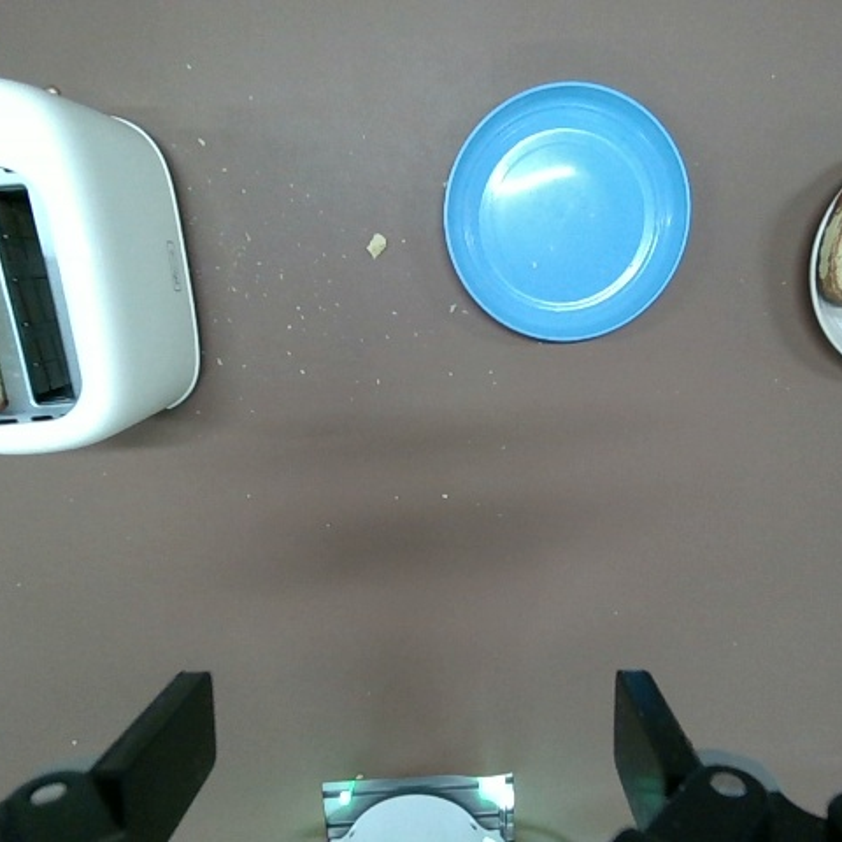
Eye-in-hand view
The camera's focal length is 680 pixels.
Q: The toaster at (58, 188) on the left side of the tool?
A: Yes
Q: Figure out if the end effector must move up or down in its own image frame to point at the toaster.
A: Up, in the image.
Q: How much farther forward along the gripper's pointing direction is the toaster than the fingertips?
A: The toaster: 24.4 cm.
